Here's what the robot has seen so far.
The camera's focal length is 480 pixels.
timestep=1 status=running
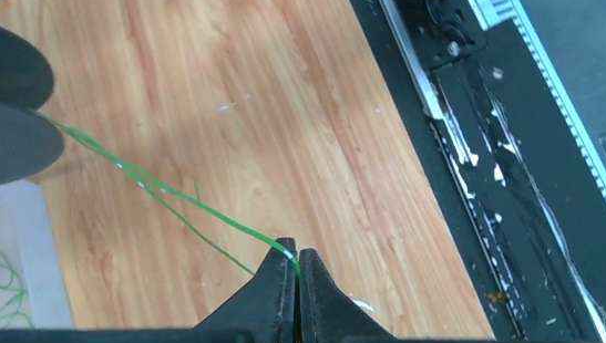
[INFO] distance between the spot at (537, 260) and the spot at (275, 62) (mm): 345
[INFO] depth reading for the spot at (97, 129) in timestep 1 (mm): 578
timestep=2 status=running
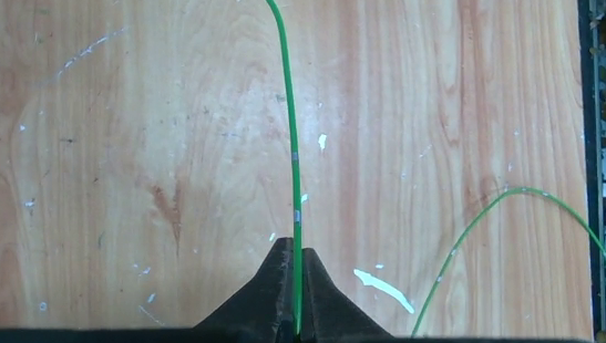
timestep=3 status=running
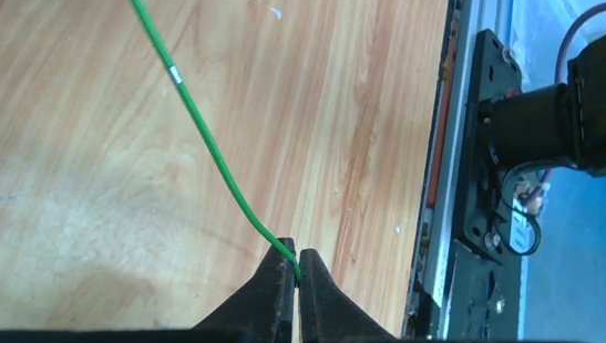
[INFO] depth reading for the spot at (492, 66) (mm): 420
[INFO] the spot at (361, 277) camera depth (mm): 271
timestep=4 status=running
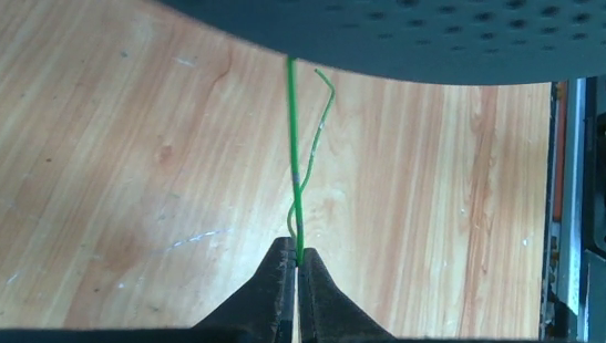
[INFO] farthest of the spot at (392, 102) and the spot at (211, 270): spot at (392, 102)
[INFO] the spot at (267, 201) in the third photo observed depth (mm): 235
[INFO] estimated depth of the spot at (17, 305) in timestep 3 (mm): 155
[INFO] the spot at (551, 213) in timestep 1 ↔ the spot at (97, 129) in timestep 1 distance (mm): 507
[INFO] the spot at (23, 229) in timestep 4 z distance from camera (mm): 190
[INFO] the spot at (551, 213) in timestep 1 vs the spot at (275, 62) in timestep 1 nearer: spot at (551, 213) in timestep 1
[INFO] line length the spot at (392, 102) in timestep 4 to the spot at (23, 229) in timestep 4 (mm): 216
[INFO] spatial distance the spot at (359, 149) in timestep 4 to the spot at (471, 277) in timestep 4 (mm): 107
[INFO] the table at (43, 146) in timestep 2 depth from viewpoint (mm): 185
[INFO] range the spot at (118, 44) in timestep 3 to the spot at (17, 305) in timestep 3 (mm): 107
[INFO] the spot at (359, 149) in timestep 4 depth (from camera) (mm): 283
